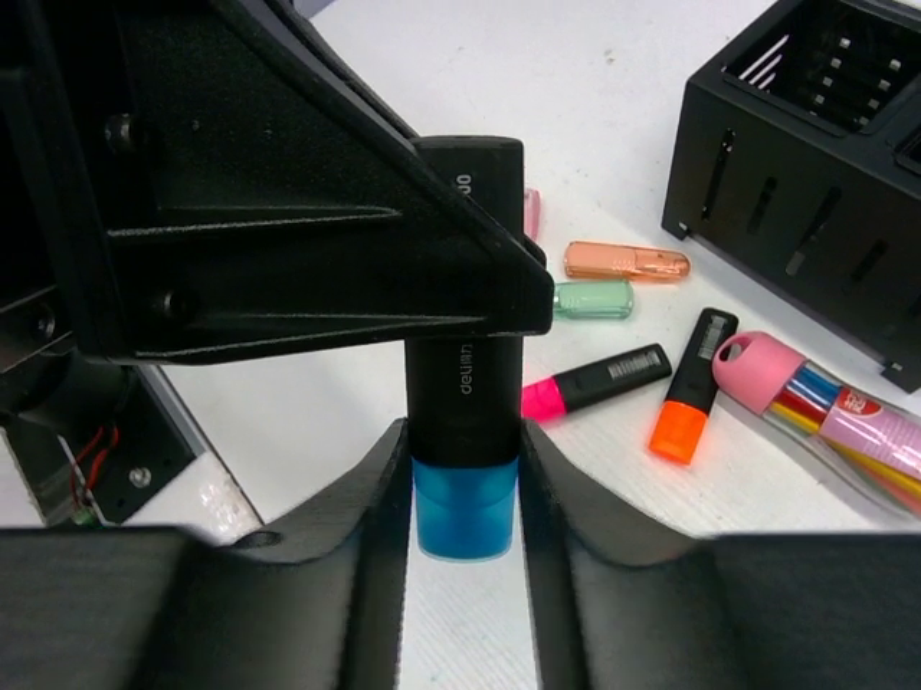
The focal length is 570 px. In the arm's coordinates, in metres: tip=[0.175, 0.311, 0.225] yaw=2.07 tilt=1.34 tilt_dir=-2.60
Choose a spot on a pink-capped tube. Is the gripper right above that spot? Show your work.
Pink-capped tube: at (835, 417)
Spot straight below the gripper: (466, 421)
Offset right in the image ≈ 0.163 m
Offset up in the image ≈ 0.050 m
Image right, in the arm's axes = (cos(yaw), sin(yaw)) = (cos(2.07), sin(2.07)) = (-0.479, 0.878)
Image up, in the arm's axes = (-sin(yaw), cos(yaw)) = (-0.878, -0.479)
Move = offset right * image right + offset up * image up = 0.163 * (-0.479, 0.878) + 0.050 * (-0.878, -0.479) = (-0.122, 0.119) m
Target = tip + move = (0.175, 0.311) + (-0.122, 0.119) = (0.053, 0.430) m
Length of the move = sqrt((-0.122)^2 + 0.119^2) = 0.170 m
Lined up (within 0.02 m)? 0.170 >= 0.02, so no
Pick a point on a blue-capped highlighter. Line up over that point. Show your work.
Blue-capped highlighter: at (464, 390)
Spot straight below the gripper: (466, 421)
Offset right in the image ≈ 0.006 m
Offset up in the image ≈ -0.003 m
Image right, in the arm's axes = (cos(yaw), sin(yaw)) = (cos(2.07), sin(2.07)) = (-0.479, 0.878)
Image up, in the arm's axes = (-sin(yaw), cos(yaw)) = (-0.878, -0.479)
Move = offset right * image right + offset up * image up = 0.006 * (-0.479, 0.878) + (-0.003) * (-0.878, -0.479) = (0.000, 0.007) m
Target = tip + move = (0.175, 0.311) + (0.000, 0.007) = (0.175, 0.318) m
Length of the move = sqrt(0.000^2 + 0.007^2) = 0.007 m
Lined up before the move (within 0.02 m)? 0.007 < 0.02, so yes
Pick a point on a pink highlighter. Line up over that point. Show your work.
Pink highlighter: at (597, 383)
Spot straight below the gripper: (466, 421)
Offset right in the image ≈ 0.043 m
Offset up in the image ≈ 0.091 m
Image right, in the arm's axes = (cos(yaw), sin(yaw)) = (cos(2.07), sin(2.07)) = (-0.479, 0.878)
Image up, in the arm's axes = (-sin(yaw), cos(yaw)) = (-0.878, -0.479)
Move = offset right * image right + offset up * image up = 0.043 * (-0.479, 0.878) + 0.091 * (-0.878, -0.479) = (-0.100, -0.006) m
Target = tip + move = (0.175, 0.311) + (-0.100, -0.006) = (0.075, 0.305) m
Length of the move = sqrt((-0.100)^2 + (-0.006)^2) = 0.100 m
Lined up before the move (within 0.02 m)? 0.100 >= 0.02, so no
